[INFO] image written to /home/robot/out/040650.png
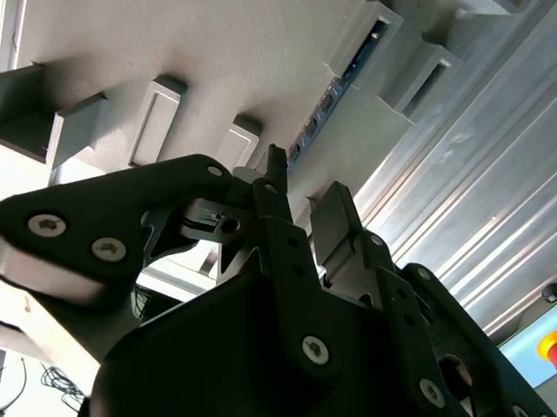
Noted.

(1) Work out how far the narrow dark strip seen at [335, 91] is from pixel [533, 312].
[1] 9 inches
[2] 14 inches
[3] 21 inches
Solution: [1]
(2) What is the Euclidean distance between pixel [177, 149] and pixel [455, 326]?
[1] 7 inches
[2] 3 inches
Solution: [1]
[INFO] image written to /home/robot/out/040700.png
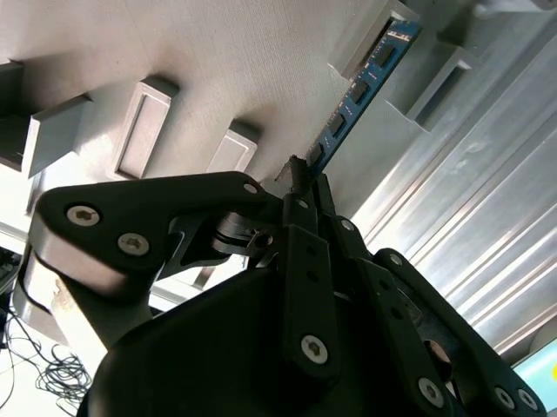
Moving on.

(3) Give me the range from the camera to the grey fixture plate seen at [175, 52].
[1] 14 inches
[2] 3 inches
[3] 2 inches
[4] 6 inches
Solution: [4]
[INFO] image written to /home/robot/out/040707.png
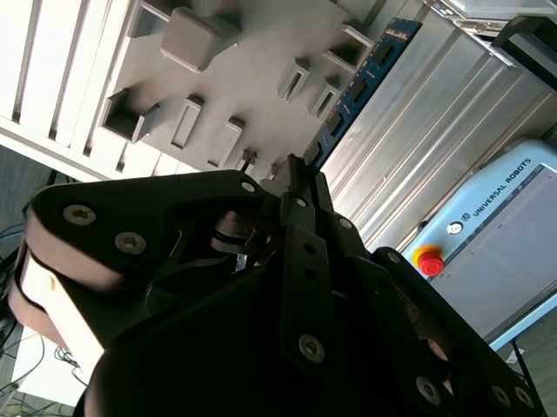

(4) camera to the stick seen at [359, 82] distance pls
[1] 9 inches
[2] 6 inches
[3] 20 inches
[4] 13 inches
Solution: [2]
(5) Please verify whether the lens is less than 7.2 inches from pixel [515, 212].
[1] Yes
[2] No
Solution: [2]
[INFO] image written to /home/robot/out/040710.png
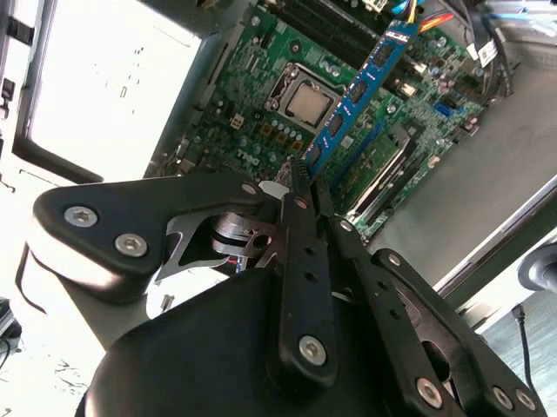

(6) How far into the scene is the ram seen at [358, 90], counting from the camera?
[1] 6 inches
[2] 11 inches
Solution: [1]
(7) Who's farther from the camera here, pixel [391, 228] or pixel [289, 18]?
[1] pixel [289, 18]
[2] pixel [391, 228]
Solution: [2]
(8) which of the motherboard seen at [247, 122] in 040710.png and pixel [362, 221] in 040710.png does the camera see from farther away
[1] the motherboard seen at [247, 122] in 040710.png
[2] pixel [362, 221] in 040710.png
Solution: [2]
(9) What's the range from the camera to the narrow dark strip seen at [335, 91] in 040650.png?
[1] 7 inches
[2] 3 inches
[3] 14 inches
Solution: [1]
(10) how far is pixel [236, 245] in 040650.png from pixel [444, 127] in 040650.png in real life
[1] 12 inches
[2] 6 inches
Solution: [2]
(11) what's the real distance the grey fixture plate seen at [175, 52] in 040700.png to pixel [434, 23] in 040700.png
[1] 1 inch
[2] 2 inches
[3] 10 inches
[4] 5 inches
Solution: [4]
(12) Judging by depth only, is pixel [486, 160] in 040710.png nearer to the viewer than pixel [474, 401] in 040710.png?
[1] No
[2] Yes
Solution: [1]
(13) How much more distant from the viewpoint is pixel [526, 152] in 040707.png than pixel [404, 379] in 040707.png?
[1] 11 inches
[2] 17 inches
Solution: [1]
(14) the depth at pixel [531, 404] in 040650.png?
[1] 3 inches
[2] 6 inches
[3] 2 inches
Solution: [1]
